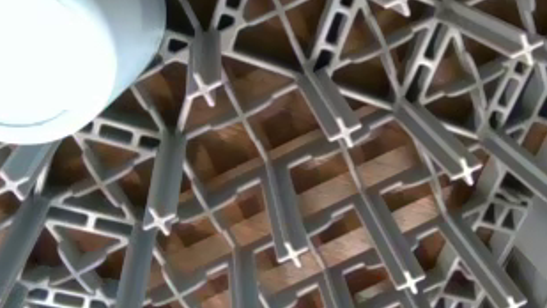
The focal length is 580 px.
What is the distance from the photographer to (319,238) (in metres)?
0.33

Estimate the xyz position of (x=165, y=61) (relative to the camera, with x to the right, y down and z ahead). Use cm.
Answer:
(-4.9, -4.3, 27.0)

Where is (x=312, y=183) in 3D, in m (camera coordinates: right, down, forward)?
(0.022, 0.016, 0.318)

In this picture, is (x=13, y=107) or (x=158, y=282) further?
(x=158, y=282)

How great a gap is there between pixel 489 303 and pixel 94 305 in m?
0.23

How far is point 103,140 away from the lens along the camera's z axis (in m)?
0.28

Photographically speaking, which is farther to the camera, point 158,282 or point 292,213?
point 158,282

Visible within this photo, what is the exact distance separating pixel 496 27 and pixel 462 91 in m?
0.06

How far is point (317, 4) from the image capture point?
272 mm

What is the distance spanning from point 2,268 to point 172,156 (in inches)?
3.20

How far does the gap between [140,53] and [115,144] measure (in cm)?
8.2

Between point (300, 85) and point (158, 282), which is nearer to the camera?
point (300, 85)

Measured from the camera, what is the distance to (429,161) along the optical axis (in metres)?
0.31

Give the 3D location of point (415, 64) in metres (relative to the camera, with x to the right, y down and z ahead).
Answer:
(0.071, -0.045, 0.282)

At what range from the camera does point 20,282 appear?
309 mm

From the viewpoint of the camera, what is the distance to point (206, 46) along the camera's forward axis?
0.825 feet

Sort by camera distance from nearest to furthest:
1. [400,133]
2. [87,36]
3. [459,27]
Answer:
[87,36] → [459,27] → [400,133]

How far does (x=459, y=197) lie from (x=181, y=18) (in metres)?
0.18

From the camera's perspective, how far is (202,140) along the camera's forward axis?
0.30m

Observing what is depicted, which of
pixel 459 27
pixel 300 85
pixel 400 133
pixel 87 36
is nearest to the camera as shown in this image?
pixel 87 36

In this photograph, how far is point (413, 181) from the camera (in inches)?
12.22

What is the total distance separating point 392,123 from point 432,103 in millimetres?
24

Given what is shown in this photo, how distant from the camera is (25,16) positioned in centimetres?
16.7
